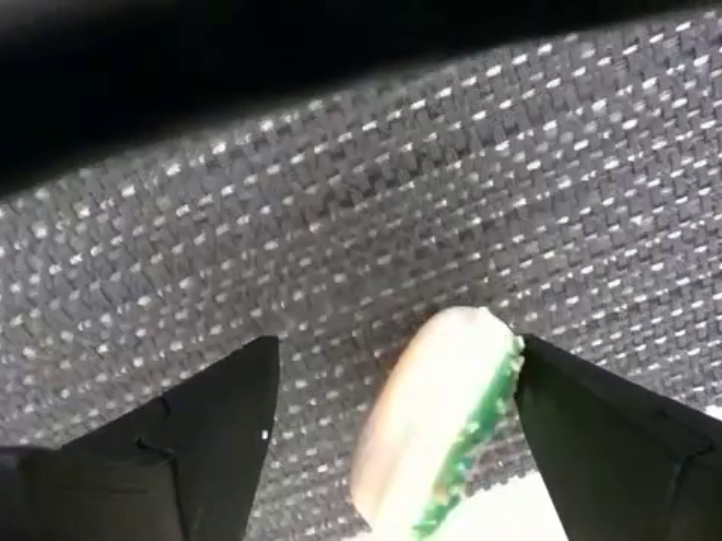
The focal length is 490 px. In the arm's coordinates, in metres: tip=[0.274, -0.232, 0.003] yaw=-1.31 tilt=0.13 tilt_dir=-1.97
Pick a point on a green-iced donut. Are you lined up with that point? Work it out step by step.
Green-iced donut: pixel (438, 429)
Spot straight below the gripper: (398, 360)
Offset right in the image ≈ 0.005 m
Offset up in the image ≈ -0.004 m
Image right, in the arm's axes = (cos(yaw), sin(yaw)) = (cos(-1.31), sin(-1.31)) = (0.258, -0.966)
Image up, in the arm's axes = (-sin(yaw), cos(yaw)) = (0.966, 0.258)
Move = offset right × image right + offset up × image up = 0.005 × (0.258, -0.966) + (-0.004) × (0.966, 0.258) = (-0.003, -0.006) m
Target = tip + move = (0.274, -0.232) + (-0.003, -0.006) = (0.271, -0.238) m
Length of the move = √((-0.003)² + (-0.006)²) = 0.007 m
Lined up (within 0.02 m)? 0.007 < 0.02, so yes
